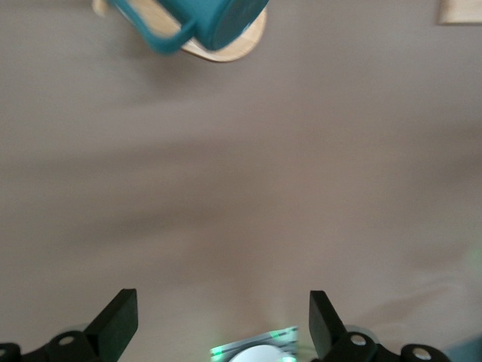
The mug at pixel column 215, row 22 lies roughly 9 in from the fingertips.
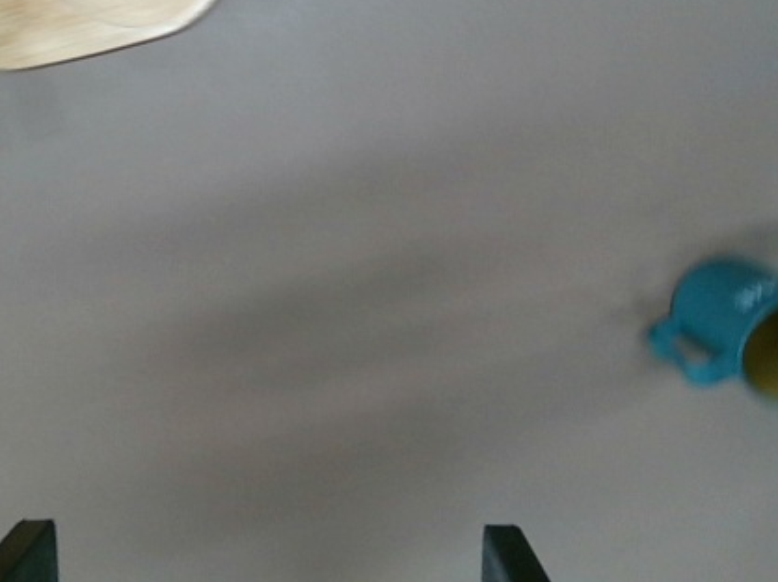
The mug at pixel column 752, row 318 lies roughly 16 in from the fingertips.
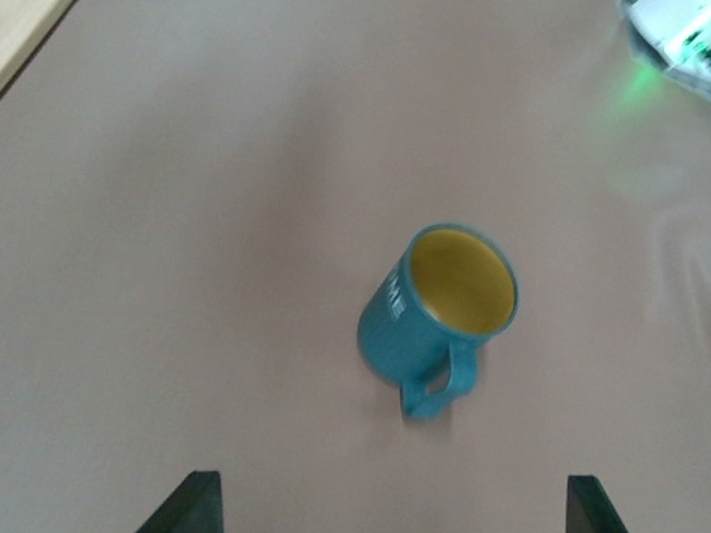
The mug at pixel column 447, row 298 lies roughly 10 in from the fingertips.
